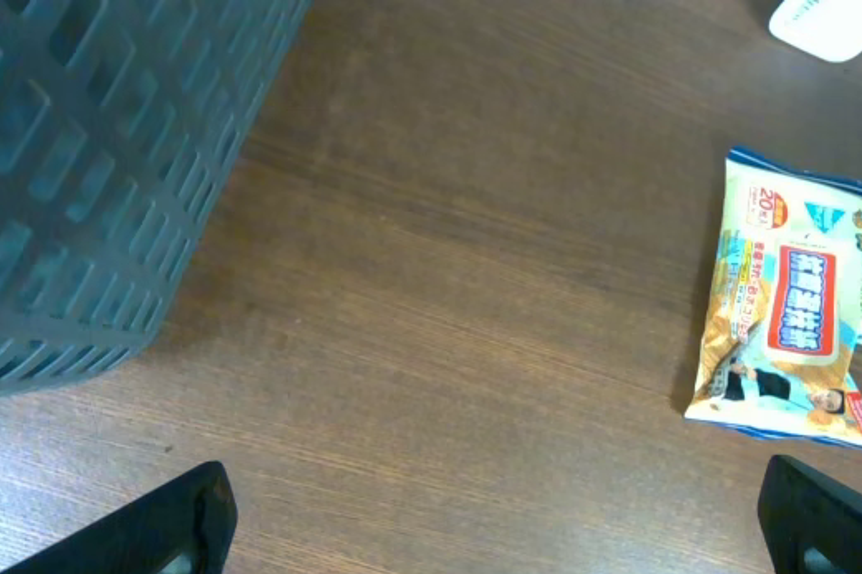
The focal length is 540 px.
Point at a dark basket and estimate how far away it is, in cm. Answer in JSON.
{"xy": [119, 83], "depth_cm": 18.6}
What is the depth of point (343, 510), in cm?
33.9
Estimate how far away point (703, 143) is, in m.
0.450
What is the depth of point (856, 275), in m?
0.414
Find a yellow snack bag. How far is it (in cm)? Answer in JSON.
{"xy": [776, 391], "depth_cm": 38.1}
